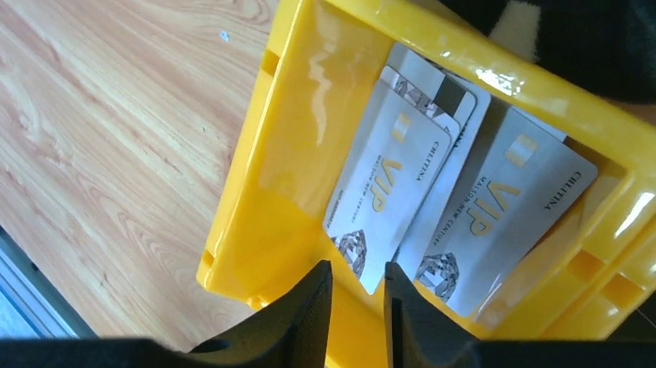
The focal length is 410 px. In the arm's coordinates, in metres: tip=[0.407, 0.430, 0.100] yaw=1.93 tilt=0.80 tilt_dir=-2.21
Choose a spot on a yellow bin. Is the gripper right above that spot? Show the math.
Yellow bin: pixel (335, 32)
Spot straight below the gripper: (403, 246)
Offset right in the image: about -0.006 m
Offset up in the image: about 0.083 m
Image right, in the arm's axes = (cos(yaw), sin(yaw)) = (cos(1.93), sin(1.93)) = (-0.352, 0.936)
Image up, in the arm's axes = (-sin(yaw), cos(yaw)) = (-0.936, -0.352)
Move = offset right * image right + offset up * image up = -0.006 * (-0.352, 0.936) + 0.083 * (-0.936, -0.352) = (-0.076, -0.035) m
New position = tip + move = (0.407, 0.430) + (-0.076, -0.035) = (0.331, 0.395) m
Length of the move = sqrt((-0.076)^2 + (-0.035)^2) = 0.084 m
Lined up (within 0.02 m)? 0.084 >= 0.02, so no
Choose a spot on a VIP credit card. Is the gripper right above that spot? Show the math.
VIP credit card: pixel (399, 147)
Spot straight below the gripper: (403, 246)
Offset right in the image: about -0.002 m
Offset up in the image: about 0.043 m
Image right, in the arm's axes = (cos(yaw), sin(yaw)) = (cos(1.93), sin(1.93)) = (-0.352, 0.936)
Image up, in the arm's axes = (-sin(yaw), cos(yaw)) = (-0.936, -0.352)
Move = offset right * image right + offset up * image up = -0.002 * (-0.352, 0.936) + 0.043 * (-0.936, -0.352) = (-0.040, -0.017) m
New position = tip + move = (0.407, 0.430) + (-0.040, -0.017) = (0.367, 0.413) m
Length of the move = sqrt((-0.040)^2 + (-0.017)^2) = 0.043 m
Lined up (within 0.02 m)? 0.043 >= 0.02, so no
